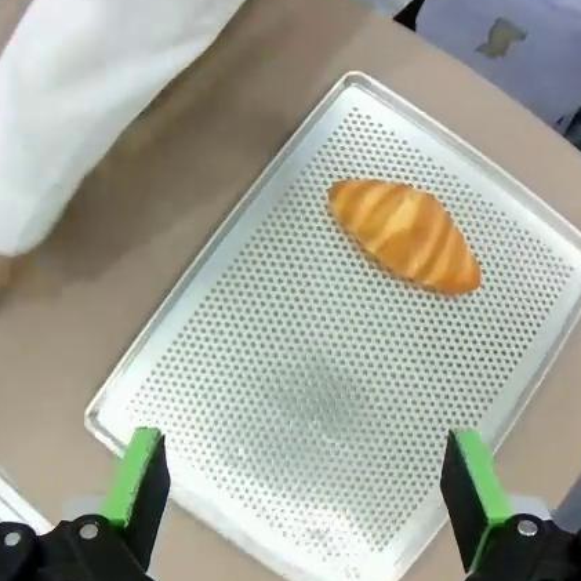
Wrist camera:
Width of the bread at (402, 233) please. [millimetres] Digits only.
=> 73
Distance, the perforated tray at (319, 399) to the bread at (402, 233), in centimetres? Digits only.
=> 15
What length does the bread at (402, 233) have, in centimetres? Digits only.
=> 13
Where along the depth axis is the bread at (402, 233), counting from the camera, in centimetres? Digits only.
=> 38
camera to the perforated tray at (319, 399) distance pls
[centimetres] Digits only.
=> 41
